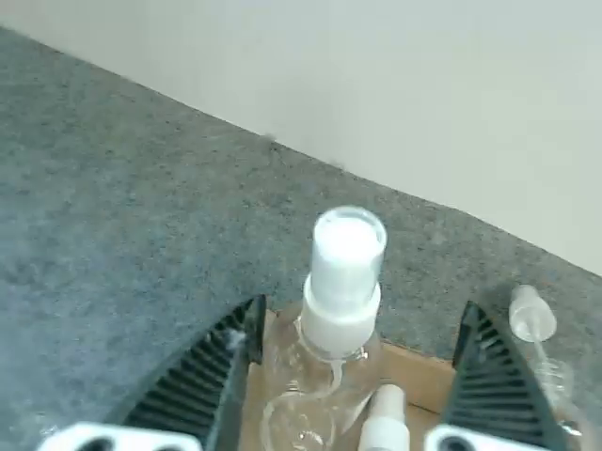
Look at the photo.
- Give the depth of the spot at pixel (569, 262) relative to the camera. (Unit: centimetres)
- Around 31 cm.
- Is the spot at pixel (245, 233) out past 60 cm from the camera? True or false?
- False.
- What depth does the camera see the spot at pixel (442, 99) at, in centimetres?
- Around 29 cm.
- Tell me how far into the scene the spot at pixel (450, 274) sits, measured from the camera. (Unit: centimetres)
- Around 29 cm.
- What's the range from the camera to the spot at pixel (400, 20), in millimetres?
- Around 271 mm.
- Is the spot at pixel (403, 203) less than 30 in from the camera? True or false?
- True.
